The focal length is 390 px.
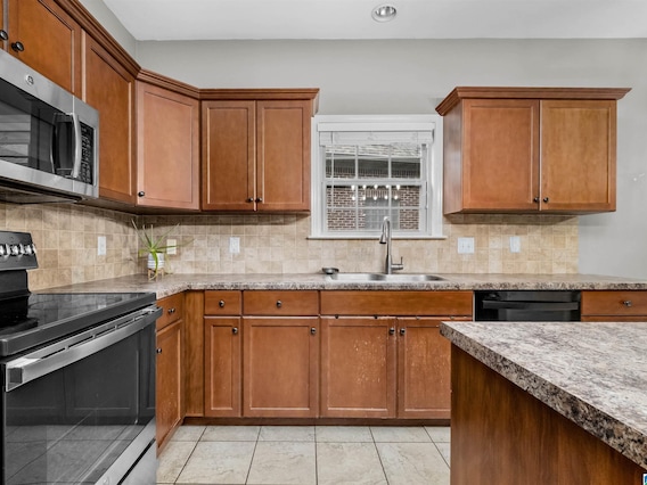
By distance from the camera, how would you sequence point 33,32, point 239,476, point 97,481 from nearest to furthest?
point 97,481, point 33,32, point 239,476

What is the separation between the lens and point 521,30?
3034 mm

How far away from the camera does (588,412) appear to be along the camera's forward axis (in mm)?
565

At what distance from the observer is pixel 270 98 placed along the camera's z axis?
2.66 metres

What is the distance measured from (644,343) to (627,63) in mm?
3245

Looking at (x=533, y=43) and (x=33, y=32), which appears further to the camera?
(x=533, y=43)

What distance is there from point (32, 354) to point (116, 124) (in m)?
1.55

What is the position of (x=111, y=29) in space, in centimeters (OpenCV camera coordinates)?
(-150, -151, 269)

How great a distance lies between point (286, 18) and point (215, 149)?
1087mm

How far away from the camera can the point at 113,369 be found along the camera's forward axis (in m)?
1.42

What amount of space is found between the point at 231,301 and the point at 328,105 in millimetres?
1713

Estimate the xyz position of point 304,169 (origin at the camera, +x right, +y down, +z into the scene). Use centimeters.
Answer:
(-13, -51, 268)

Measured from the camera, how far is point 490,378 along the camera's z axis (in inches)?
37.8

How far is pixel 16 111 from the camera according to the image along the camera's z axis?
4.28 ft

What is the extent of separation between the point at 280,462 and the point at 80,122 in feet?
6.22

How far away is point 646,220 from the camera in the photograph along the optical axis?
10.2 ft

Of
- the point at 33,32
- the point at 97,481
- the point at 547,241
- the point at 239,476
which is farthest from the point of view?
the point at 547,241

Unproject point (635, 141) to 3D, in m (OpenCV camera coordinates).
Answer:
(2.40, -0.78, 3.11)

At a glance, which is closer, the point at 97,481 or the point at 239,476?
the point at 97,481

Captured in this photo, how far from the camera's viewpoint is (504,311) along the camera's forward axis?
2361 mm

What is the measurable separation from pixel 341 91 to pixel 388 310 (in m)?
1.77

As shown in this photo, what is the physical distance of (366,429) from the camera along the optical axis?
241 centimetres

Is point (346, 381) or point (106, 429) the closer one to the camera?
point (106, 429)
